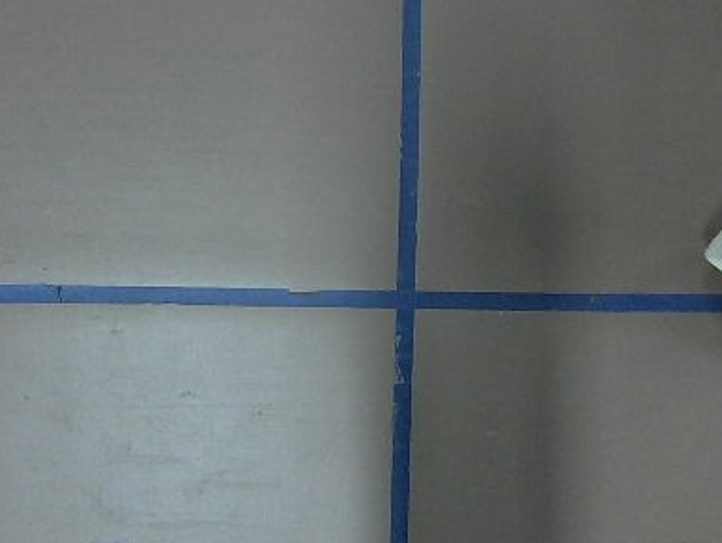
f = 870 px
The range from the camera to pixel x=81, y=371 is 47.7 cm.
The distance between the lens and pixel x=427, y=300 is 47.8 cm.
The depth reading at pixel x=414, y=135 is 46.8 cm.
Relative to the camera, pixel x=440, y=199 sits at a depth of 47.2 cm.
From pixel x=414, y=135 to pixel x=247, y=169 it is 9.2 cm.
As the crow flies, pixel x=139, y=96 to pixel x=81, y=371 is 15.5 cm.
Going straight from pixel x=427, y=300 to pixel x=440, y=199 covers 5.6 cm.
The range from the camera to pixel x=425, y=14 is 46.2 cm.
